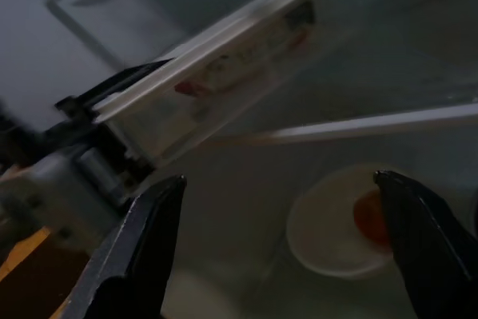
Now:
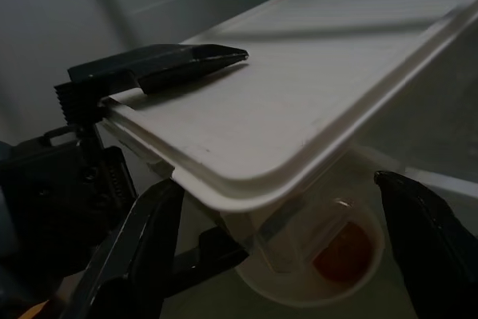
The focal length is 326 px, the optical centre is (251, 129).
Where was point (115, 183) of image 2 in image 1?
moved
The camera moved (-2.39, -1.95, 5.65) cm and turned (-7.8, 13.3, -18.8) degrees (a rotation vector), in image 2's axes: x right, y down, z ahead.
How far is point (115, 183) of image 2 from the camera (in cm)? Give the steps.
In image 1: it moved, so can't triangulate
Estimated depth: about 14.6 cm
